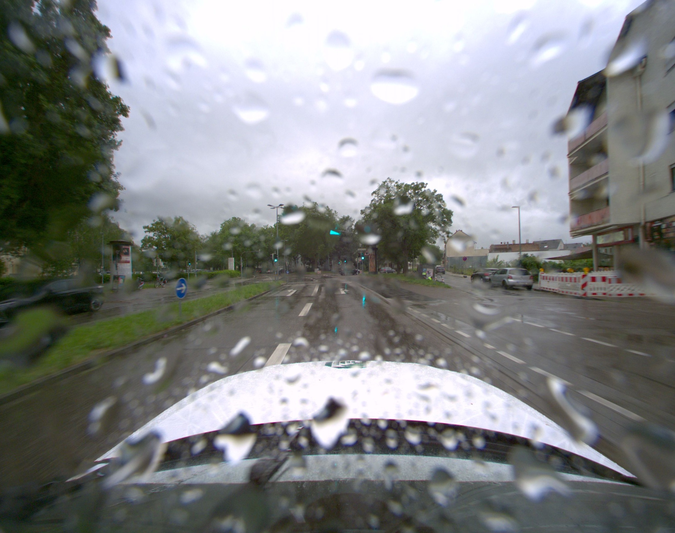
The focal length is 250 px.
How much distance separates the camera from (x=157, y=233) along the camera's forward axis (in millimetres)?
41952

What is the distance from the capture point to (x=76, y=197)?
14.2 metres

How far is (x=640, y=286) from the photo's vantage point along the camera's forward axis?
1253cm

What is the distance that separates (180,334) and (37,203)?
47.9 feet

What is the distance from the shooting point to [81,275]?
35307 millimetres

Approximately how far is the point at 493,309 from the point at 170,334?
967cm

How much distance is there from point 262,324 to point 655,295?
16.9 m

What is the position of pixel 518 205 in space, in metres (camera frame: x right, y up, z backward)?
(16.58, 5.49, -23.77)

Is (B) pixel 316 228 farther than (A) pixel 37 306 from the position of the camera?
Yes

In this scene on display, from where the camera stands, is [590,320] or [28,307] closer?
[590,320]

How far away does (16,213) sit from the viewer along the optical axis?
13083 millimetres

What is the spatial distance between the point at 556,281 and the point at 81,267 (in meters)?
53.7

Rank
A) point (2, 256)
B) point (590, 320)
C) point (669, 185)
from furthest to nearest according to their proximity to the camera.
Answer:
point (2, 256)
point (669, 185)
point (590, 320)

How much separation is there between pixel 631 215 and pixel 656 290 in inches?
203

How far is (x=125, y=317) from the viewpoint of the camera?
747 cm

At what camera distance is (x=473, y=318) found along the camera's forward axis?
6.82 m

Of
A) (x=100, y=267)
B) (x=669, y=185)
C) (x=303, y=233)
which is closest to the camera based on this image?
(x=669, y=185)

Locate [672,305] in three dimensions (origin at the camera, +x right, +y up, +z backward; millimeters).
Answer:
(12320, -1483, -9437)

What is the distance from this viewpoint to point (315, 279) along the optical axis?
1309 inches

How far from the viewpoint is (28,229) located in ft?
43.1

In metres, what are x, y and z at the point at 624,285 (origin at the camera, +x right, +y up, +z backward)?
(14.91, -1.05, -13.34)

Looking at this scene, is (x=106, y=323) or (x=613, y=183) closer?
(x=106, y=323)

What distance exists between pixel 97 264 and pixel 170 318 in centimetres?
4533
